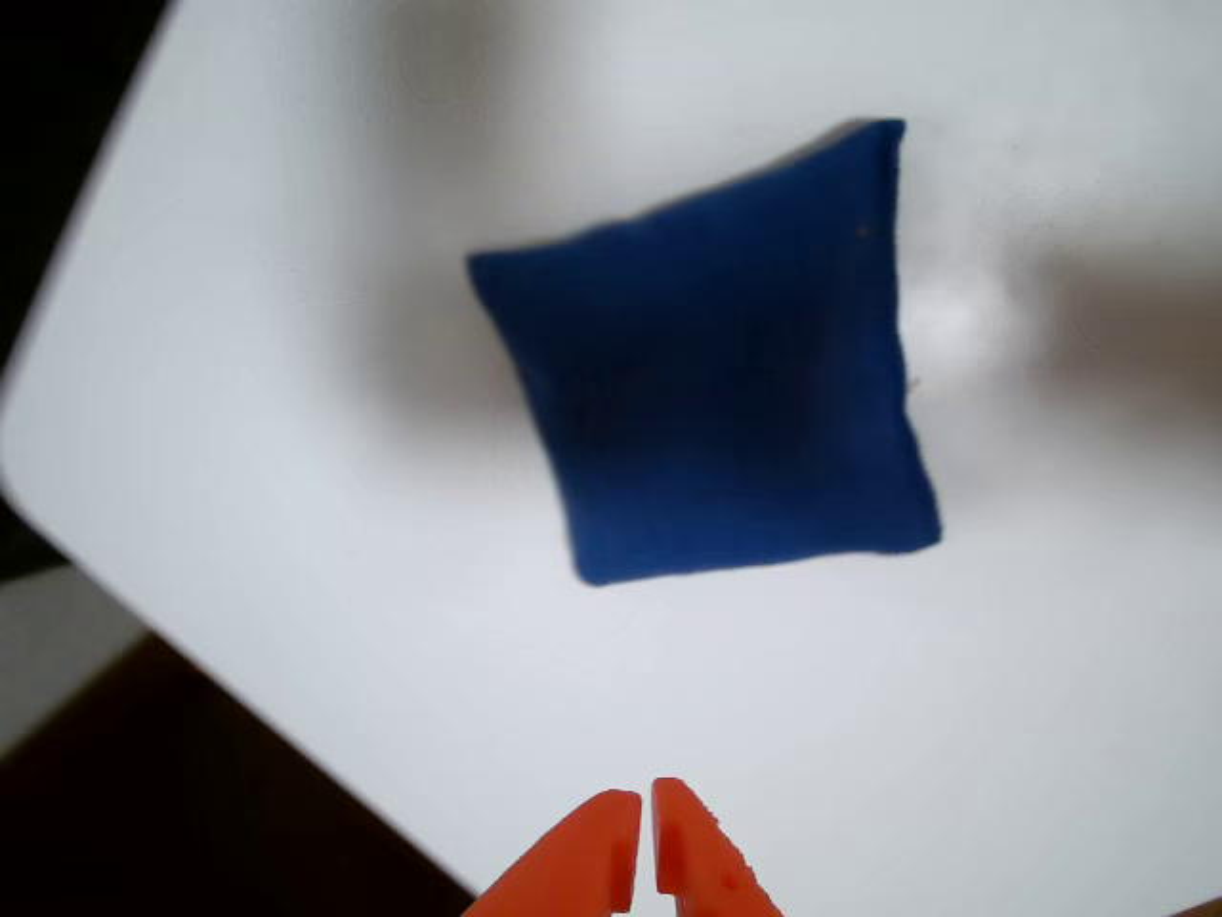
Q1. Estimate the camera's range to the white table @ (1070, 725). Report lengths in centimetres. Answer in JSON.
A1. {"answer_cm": 22.7}

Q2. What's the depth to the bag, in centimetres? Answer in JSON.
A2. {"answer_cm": 20.2}

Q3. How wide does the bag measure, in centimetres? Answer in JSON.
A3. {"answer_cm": 11.2}

